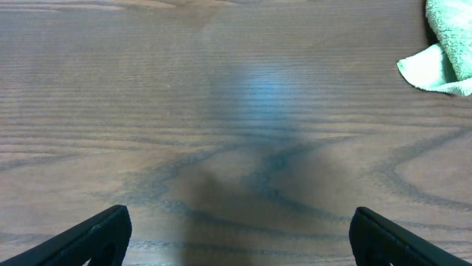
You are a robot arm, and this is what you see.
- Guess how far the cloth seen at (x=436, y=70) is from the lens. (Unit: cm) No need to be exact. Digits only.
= 24
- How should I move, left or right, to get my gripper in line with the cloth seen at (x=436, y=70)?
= right
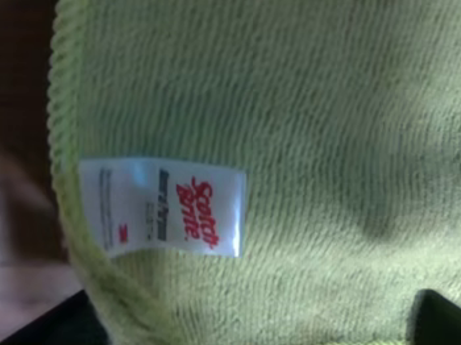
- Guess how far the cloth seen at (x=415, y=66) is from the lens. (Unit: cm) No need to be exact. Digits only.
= 11
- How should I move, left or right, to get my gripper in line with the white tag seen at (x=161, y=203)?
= left
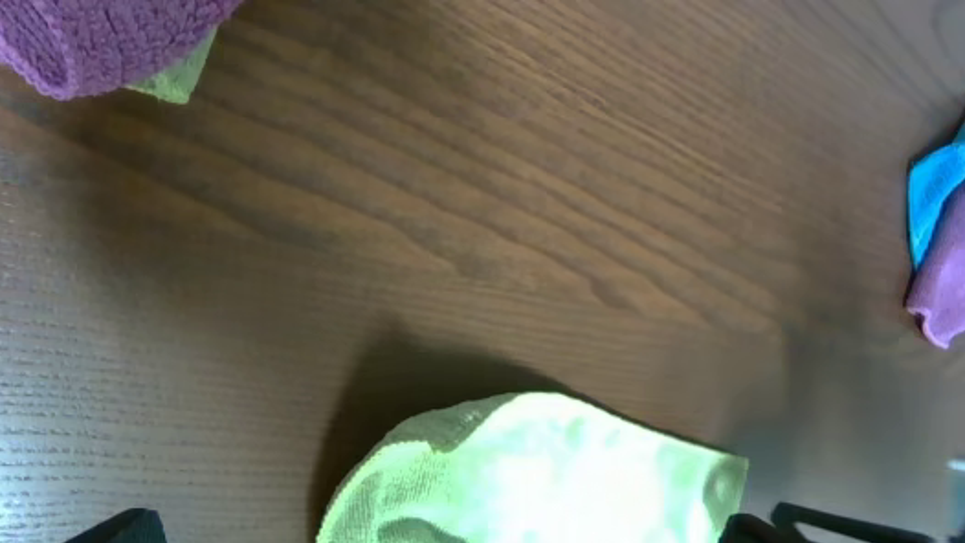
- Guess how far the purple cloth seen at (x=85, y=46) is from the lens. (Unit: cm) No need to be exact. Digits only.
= 12
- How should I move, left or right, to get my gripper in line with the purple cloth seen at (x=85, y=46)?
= left
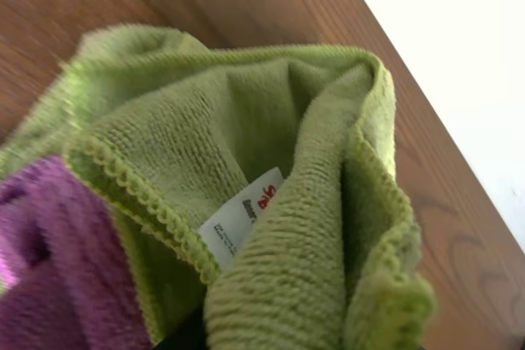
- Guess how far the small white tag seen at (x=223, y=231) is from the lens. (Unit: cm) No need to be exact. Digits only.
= 10
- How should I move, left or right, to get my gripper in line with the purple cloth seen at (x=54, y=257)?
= left
